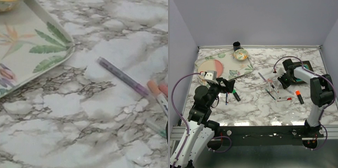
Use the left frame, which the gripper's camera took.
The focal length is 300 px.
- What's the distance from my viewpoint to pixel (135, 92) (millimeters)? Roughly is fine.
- Depth: 512 millimetres.
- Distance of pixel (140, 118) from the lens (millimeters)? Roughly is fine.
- Close to 484 millimetres.
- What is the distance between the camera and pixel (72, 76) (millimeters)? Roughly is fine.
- Somewhere near 496 millimetres.
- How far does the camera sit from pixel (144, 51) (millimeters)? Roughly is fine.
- Looks like 576 millimetres.
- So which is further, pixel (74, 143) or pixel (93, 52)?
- Probably pixel (93, 52).
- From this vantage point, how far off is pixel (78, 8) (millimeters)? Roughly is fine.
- I'd estimate 597 millimetres.
